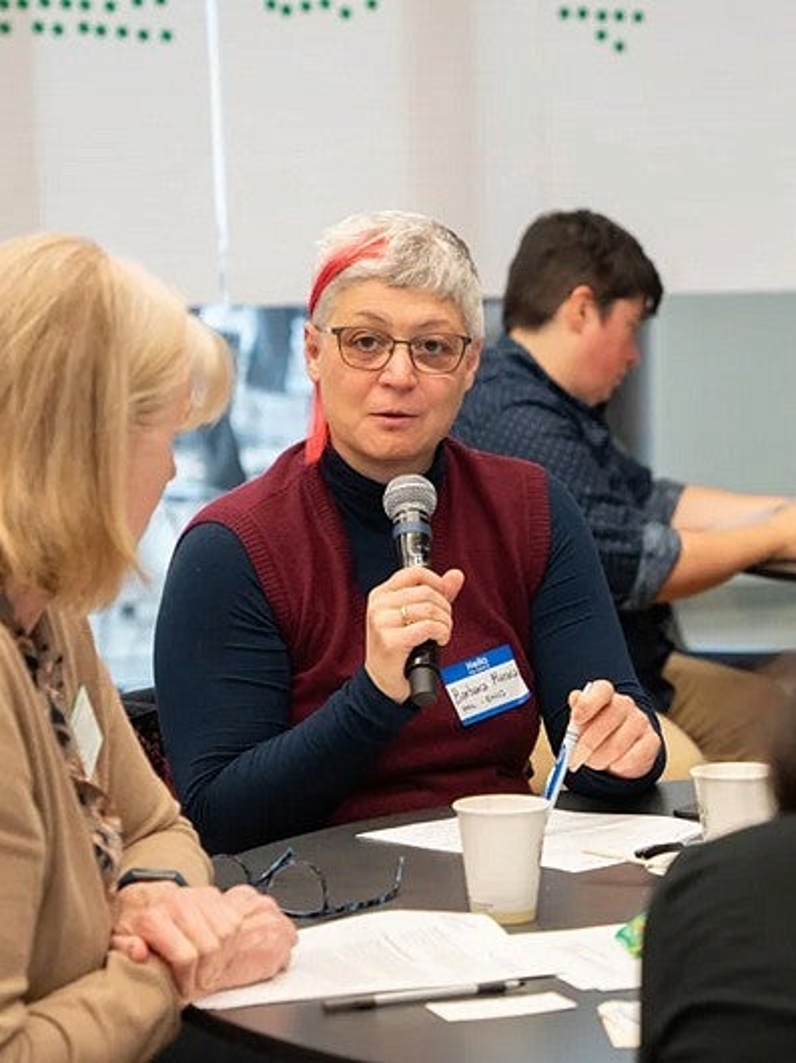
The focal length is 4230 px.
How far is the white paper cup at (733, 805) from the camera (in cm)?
391.6
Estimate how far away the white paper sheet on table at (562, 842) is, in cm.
404.7
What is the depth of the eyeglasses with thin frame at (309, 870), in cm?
389.5
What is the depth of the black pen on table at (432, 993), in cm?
357.3
